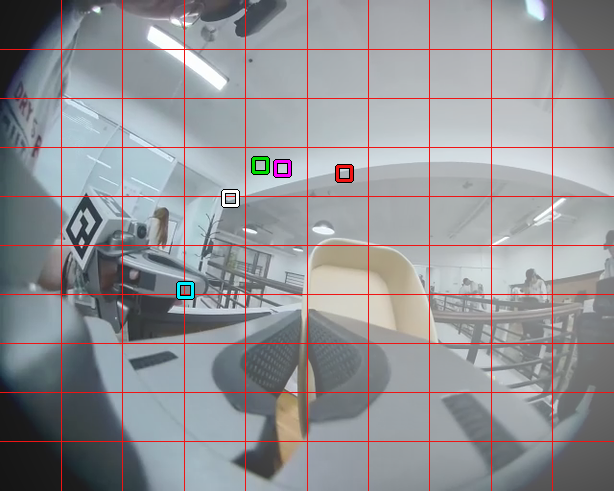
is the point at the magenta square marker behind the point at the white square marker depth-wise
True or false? false
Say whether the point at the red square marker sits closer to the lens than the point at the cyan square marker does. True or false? false
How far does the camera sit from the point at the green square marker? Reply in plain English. Maybe 2.16 metres.
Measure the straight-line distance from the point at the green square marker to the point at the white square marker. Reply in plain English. My estimate is 0.76 metres.
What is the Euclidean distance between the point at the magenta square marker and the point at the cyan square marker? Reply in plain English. They're about 1.96 metres apart.
